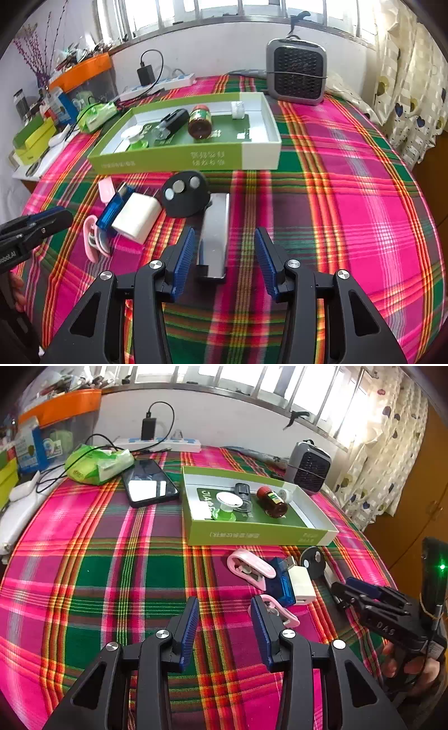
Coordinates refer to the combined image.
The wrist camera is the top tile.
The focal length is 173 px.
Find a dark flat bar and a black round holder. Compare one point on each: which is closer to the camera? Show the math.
Dark flat bar: at (214, 238), depth ~ 12.6 cm
Black round holder: at (186, 193), depth ~ 14.6 cm
Compare the depths: 12.6 < 14.6
Closer to the camera: dark flat bar
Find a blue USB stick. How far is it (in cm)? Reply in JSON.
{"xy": [113, 206], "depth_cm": 13.8}
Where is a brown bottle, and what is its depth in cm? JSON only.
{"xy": [199, 123], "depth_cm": 20.6}
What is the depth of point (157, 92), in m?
0.43
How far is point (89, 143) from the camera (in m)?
0.29
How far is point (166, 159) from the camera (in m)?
0.17
